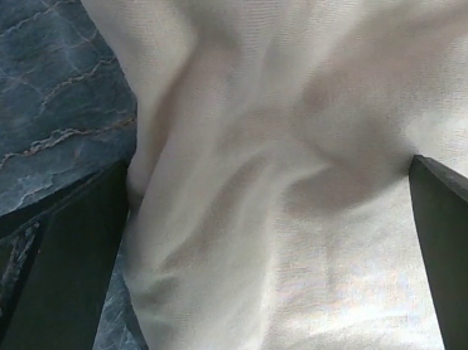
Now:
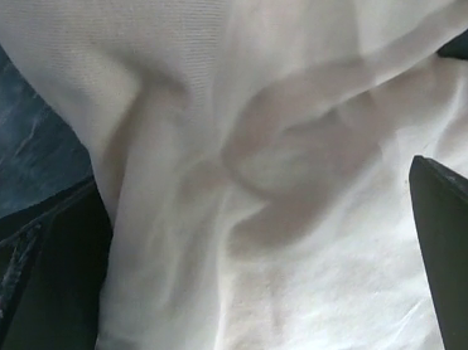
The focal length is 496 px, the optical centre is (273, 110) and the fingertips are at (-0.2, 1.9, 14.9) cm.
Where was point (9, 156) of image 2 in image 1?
[105, 62]
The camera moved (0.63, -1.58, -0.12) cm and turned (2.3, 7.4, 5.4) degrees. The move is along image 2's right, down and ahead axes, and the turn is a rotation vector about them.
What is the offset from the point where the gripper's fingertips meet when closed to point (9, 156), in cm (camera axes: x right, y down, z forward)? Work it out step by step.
Match in image 1: (105, 62)
Lens distortion: small
Corrected for the turn = (105, 62) rotated by (-2.3, -7.4, -5.4) degrees = (27, 100)
Parallax in y = 100 - 156 = -56 px
Pixels from centre = 100 - 110 = -10 px
Depth = (focal length · move down - pixels from centre · move ahead) / parallax = (496 · (-1.58) - (-10) · (-0.12)) / (-56) = (-783.68 - 1.2) / (-56) = -784.88 / (-56) = 14.0 cm
Right of the camera = (x - centre x) · depth / focal length = (9 - 273) · 14.0 / 496 = -7.5 cm
Down from the camera = (y - centre y) · depth / focal length = (156 - 110) · 14.0 / 496 = 1.3 cm
Offset = (right, down, depth) - fingertips = (-7.5, 1.3, 14.0) - (-0.2, 1.9, 14.9) = (-7.3, -0.6, -0.9) cm
Is that point where the fingertips would close? no
